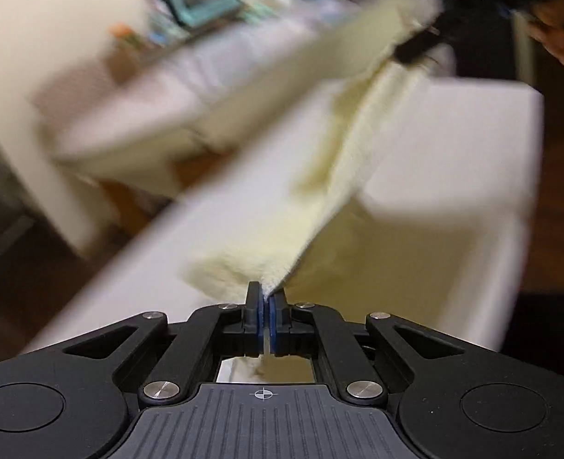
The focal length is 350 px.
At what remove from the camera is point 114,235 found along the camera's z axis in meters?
1.827

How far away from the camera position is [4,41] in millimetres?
1090

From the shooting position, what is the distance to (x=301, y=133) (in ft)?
1.564

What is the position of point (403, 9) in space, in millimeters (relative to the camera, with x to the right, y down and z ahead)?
(388, -668, 864)

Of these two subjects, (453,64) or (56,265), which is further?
(56,265)

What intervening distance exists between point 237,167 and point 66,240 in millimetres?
1671

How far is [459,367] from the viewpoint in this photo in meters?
0.065

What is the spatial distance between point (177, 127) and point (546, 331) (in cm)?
52.8

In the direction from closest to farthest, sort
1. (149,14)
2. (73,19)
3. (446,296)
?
(446,296)
(73,19)
(149,14)

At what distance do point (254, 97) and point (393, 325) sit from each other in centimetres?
48.1

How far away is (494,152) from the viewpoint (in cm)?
30.3

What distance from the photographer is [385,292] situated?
0.792ft

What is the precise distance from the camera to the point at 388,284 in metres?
0.245

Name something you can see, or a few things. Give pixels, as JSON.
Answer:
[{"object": "towel", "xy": [354, 159]}]

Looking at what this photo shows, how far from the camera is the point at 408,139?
1.219 feet

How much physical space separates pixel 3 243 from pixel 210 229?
10.330 feet

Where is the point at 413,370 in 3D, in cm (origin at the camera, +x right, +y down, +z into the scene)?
(2.8, 3.1, 6.6)

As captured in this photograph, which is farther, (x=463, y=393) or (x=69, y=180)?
(x=69, y=180)
